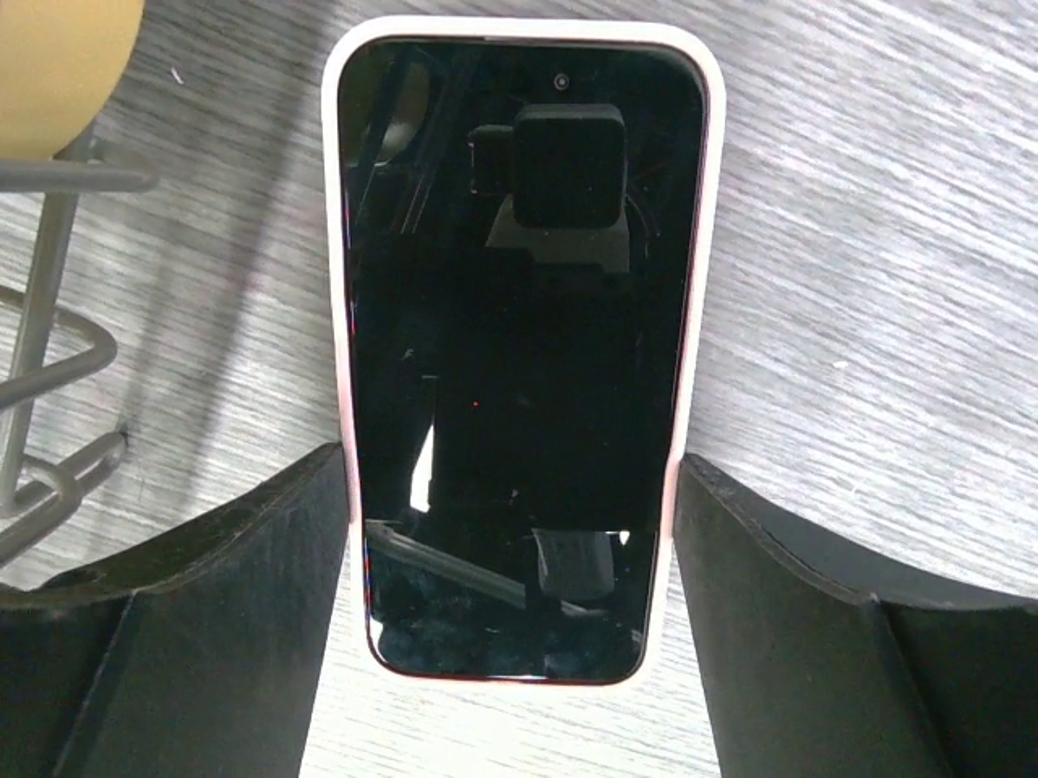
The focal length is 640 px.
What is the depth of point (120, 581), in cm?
7.1
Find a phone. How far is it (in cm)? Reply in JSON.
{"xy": [521, 166], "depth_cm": 12.5}
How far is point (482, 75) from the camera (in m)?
0.12
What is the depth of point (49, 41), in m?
0.07
